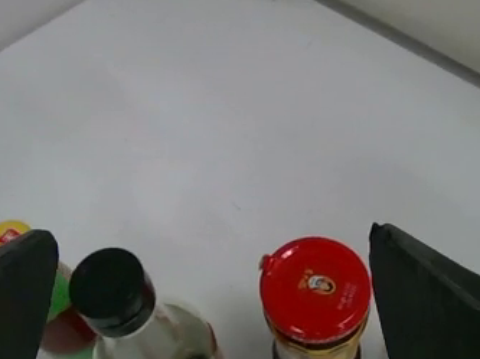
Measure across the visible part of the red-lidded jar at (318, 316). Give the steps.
Physical size ≈ 5.7 cm
Opposite edges: (265, 316), (366, 316)
Size in the image = 366 - 265 = 101 px
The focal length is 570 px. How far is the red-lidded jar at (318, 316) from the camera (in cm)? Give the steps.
Distance from the camera = focal length · physical size / size in the image = 570 · 5.7 / 101 = 32.2 cm
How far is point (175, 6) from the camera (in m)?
0.734
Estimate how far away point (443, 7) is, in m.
0.595
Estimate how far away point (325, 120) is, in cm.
58.5
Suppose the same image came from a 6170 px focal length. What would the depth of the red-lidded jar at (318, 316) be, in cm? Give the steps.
Distance from the camera = focal length · physical size / size in the image = 6170 · 5.7 / 101 = 348.2 cm
